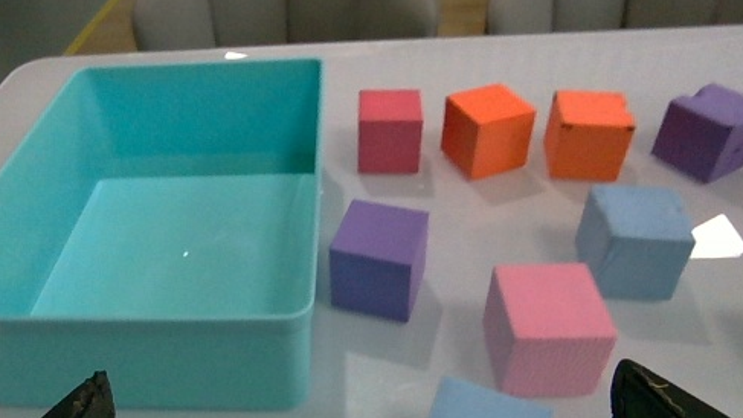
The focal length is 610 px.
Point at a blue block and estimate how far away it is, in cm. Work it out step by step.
Position in the image: (632, 241)
Opposite edges: (575, 239), (692, 247)
Size in pixels = √((692 - 575)² + (247 - 239)²) = 117 px
Physical size ≈ 8.3 cm
Depth = focal length · physical size / size in pixels = 610 · 8.3 / 117 = 43.3 cm
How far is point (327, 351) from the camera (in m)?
0.43
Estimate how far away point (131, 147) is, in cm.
62.5
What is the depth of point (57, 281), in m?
0.51
